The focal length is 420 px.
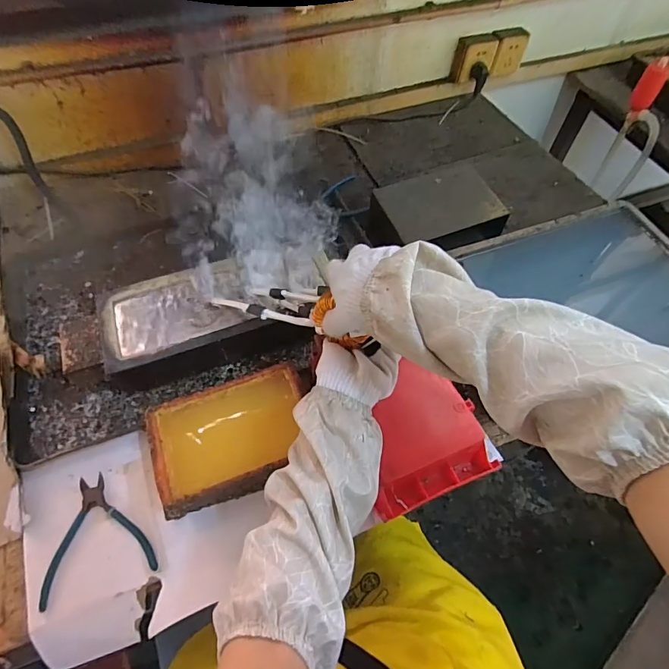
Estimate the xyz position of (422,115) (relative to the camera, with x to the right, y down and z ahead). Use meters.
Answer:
(0.218, -0.543, 1.053)

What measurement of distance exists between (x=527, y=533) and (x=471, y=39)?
1.321m

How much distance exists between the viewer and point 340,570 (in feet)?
1.181

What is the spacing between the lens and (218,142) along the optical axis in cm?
71.6

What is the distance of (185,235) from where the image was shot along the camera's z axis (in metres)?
0.658

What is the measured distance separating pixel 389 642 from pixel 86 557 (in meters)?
0.364

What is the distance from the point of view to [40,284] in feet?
2.365

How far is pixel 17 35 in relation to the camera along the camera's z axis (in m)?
0.709

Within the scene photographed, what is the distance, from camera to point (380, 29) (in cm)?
90.0

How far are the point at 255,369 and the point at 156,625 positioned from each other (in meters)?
0.330

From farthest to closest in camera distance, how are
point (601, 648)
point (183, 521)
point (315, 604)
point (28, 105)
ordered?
point (601, 648)
point (28, 105)
point (183, 521)
point (315, 604)

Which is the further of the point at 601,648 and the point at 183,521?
the point at 601,648

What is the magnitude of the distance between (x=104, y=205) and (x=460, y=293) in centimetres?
79.8

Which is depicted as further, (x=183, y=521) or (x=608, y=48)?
(x=608, y=48)

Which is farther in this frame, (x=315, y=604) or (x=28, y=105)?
(x=28, y=105)

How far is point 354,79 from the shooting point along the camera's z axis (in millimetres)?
981

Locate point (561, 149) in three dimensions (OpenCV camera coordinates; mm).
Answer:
(722, -589, 1347)

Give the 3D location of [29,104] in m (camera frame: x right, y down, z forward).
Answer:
(-0.557, -0.421, 0.775)

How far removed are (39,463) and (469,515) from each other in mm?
1130

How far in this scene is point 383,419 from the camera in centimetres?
49.7

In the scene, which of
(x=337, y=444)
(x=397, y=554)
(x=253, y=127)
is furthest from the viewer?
(x=253, y=127)

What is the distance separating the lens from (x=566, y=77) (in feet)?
3.960

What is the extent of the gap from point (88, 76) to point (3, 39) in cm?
12.4
